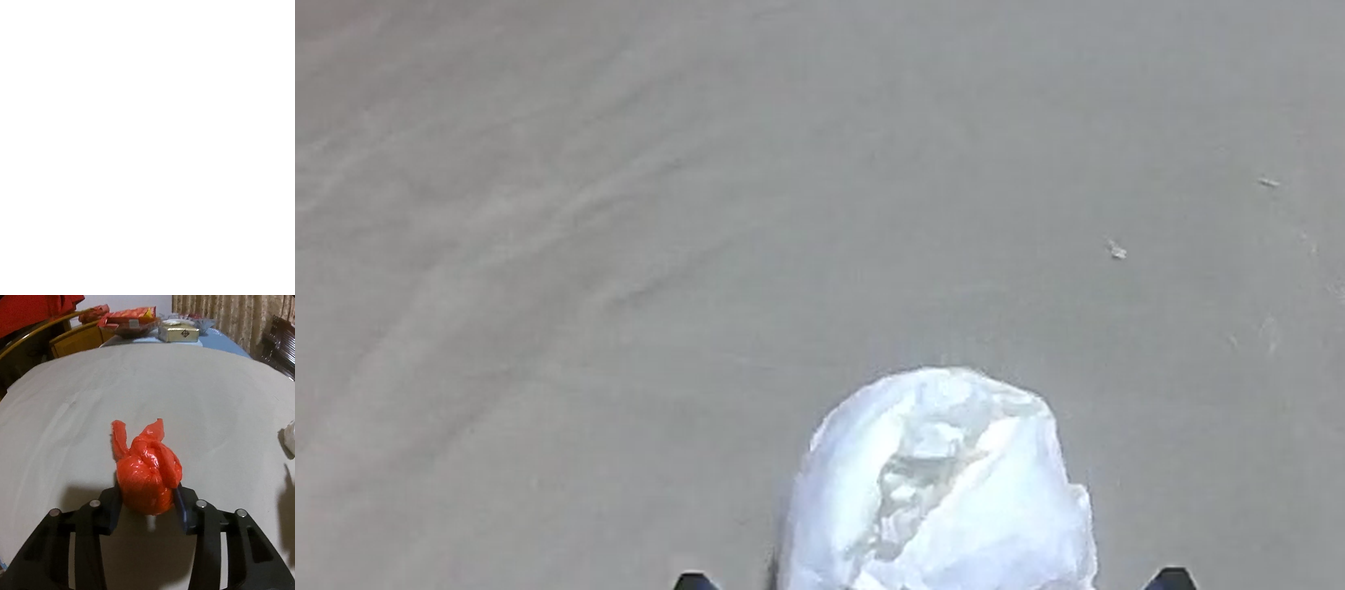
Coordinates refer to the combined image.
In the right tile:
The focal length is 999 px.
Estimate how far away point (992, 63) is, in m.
0.33
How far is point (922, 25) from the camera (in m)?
0.35
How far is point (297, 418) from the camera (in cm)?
23.6
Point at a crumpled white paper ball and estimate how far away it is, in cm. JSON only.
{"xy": [940, 539], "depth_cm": 15.9}
